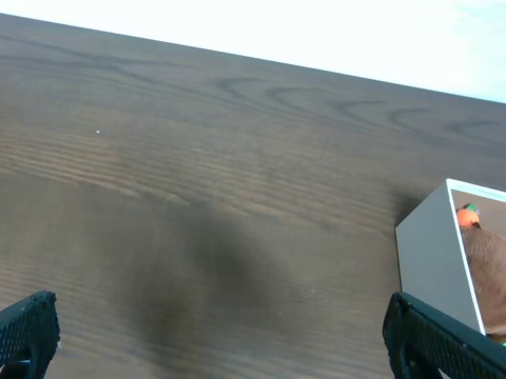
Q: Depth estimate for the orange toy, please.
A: 362 millimetres
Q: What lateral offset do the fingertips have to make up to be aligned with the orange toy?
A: right 269 millimetres
